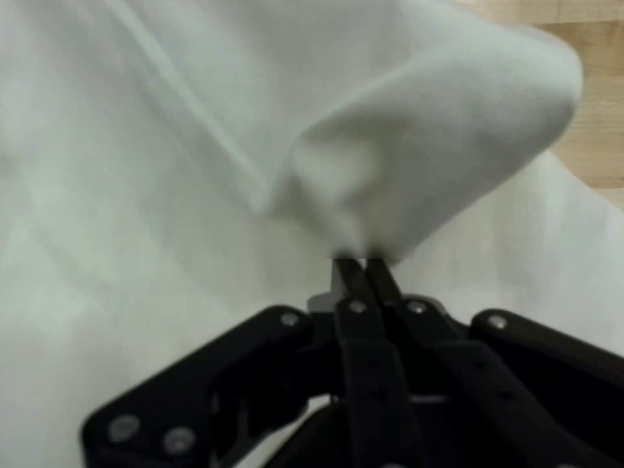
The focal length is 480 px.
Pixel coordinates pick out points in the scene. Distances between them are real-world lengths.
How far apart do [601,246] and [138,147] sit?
0.22m

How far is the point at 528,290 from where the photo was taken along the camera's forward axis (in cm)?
22.0

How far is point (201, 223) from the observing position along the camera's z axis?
0.23 metres

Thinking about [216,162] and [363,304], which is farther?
[216,162]

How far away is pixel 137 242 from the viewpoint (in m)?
0.23

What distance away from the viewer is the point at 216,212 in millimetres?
228

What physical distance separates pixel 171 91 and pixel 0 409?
174mm

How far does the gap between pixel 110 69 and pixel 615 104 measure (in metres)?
0.24

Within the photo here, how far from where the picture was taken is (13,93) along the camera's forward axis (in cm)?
22.9

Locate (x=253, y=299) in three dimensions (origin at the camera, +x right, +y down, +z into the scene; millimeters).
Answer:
(-28, 31, 224)

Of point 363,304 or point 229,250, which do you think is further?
point 229,250

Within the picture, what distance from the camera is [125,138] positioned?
23.3 centimetres

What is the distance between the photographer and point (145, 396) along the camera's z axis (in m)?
0.09

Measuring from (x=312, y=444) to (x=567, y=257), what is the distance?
0.18m

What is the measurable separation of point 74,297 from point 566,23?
27.1cm

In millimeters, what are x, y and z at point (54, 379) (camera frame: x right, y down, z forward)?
(-123, 69, 219)

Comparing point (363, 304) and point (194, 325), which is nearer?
point (363, 304)

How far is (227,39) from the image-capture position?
0.22 m

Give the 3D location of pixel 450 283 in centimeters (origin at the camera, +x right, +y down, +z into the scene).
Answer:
(6.2, 2.2, 22.2)

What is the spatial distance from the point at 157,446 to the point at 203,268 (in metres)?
0.15

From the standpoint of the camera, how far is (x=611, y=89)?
0.24 metres
